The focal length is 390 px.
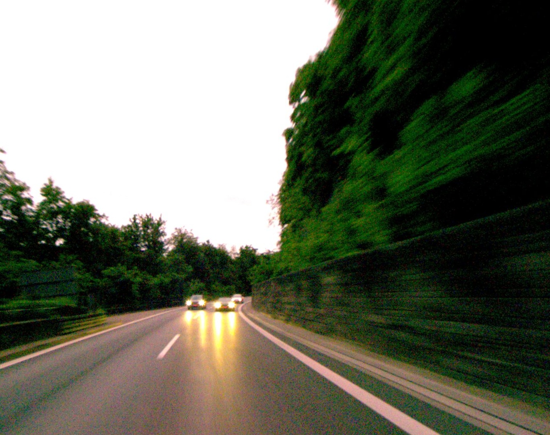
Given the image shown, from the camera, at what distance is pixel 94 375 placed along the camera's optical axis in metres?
7.32

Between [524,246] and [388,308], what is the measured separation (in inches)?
148

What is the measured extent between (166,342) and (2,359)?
5.74 metres

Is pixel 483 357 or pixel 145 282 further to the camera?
pixel 145 282

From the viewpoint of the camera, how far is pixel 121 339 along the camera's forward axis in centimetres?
1409

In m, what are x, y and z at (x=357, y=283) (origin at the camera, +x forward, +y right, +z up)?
(11.08, 2.11, -1.79)

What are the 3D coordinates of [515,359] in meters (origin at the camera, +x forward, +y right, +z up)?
(5.59, 3.03, -1.87)

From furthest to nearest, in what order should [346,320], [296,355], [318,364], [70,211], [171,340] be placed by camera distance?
[70,211]
[171,340]
[346,320]
[296,355]
[318,364]

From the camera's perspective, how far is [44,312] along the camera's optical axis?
12.9m

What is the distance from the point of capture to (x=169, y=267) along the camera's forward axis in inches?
3025

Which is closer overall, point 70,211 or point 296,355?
point 296,355

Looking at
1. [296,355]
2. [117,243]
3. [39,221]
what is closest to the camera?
[296,355]

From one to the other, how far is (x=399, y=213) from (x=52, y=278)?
57.4ft

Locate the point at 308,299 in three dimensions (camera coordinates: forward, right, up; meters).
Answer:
(16.06, 1.26, -3.28)

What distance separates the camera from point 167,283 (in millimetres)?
68922

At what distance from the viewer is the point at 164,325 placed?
2085cm

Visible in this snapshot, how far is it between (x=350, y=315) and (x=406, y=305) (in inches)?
126

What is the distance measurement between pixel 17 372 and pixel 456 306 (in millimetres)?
8932

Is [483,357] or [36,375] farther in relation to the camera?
[36,375]

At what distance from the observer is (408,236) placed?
49.8 ft

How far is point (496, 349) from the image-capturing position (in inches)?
233

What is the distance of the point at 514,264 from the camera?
591cm

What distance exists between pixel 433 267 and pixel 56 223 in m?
65.2
